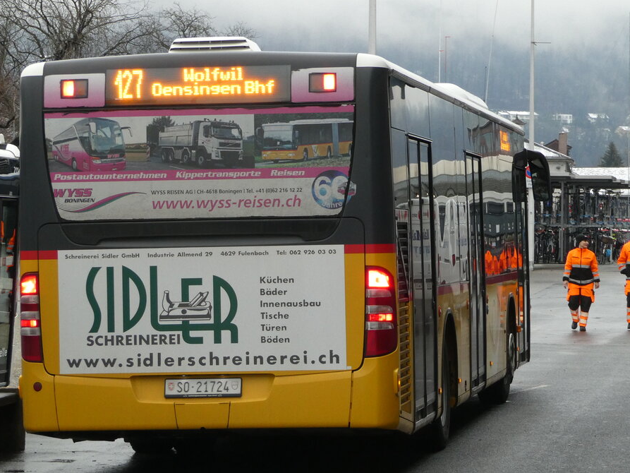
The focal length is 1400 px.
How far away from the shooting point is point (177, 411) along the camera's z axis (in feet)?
28.9

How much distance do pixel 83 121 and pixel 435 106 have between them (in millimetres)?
3005

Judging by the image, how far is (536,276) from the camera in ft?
152

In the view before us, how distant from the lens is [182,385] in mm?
8821

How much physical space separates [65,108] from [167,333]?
160 centimetres

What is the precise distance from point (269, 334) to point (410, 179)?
1.58 metres

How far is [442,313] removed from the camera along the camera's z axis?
34.6 feet

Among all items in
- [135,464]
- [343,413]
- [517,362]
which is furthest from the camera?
[517,362]

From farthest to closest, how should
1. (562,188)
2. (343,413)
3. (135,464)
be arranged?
(562,188) → (135,464) → (343,413)

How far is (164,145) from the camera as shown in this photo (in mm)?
8922

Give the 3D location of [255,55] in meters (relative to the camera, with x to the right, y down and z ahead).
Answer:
(-0.38, -1.17, 9.03)

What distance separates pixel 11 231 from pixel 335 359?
8.11 m

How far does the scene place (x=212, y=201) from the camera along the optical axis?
29.1 ft

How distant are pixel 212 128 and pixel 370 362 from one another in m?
1.79

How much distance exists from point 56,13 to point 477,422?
156 ft

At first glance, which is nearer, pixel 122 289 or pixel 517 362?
pixel 122 289

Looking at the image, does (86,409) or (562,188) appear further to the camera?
(562,188)

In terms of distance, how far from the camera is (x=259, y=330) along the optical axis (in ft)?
29.0

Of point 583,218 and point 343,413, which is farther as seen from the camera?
point 583,218

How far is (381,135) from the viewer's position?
8.82m

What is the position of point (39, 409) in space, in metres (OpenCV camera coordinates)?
(-1.76, 1.10, 8.90)

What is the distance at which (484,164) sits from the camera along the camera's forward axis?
13.0 metres

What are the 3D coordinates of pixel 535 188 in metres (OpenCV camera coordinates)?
(2.21, -0.49, 14.15)
